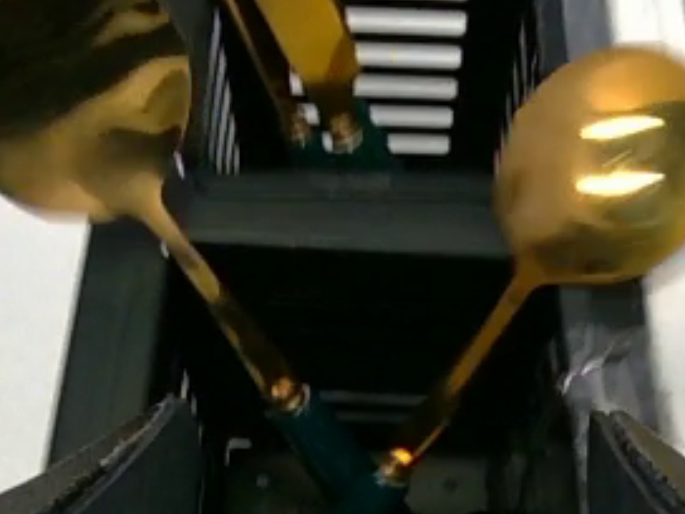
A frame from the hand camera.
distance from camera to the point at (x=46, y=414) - 311 mm
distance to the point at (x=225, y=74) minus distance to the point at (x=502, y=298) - 42 mm
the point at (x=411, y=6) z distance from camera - 250 mm
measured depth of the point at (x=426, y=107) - 275 mm
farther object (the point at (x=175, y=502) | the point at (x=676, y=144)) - the point at (x=676, y=144)
